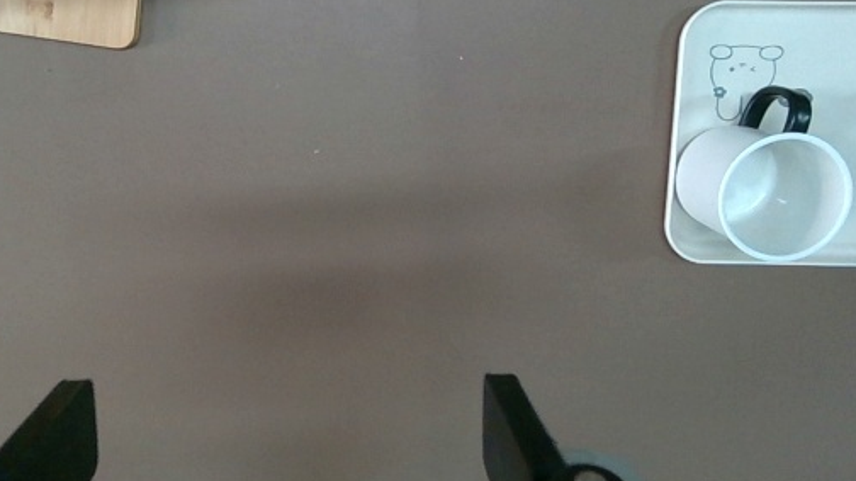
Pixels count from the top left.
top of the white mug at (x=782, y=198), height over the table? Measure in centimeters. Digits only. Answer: 7.5
